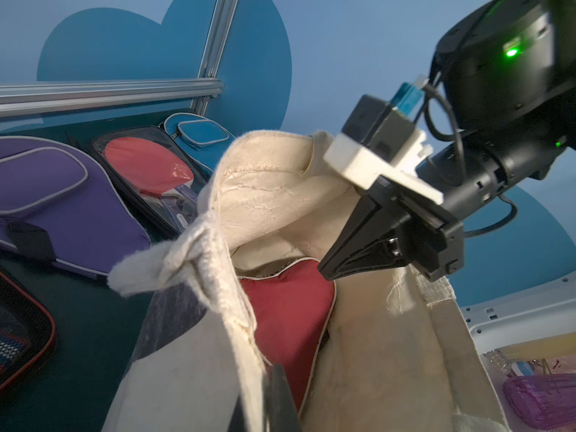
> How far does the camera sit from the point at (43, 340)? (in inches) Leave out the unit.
9
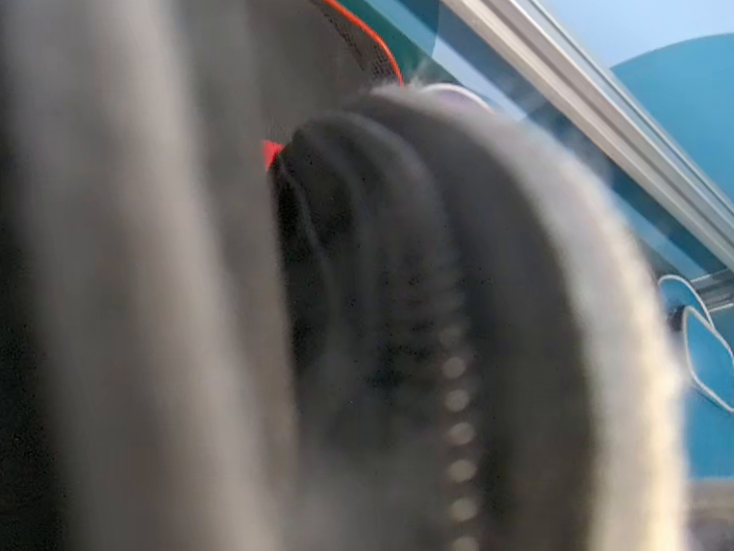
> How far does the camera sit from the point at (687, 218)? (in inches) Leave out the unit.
29
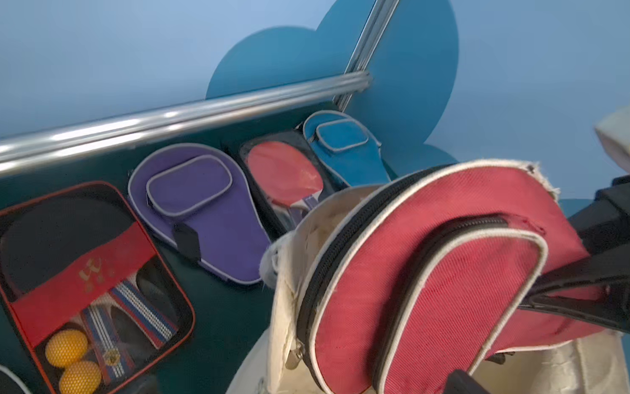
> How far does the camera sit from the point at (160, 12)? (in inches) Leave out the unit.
16
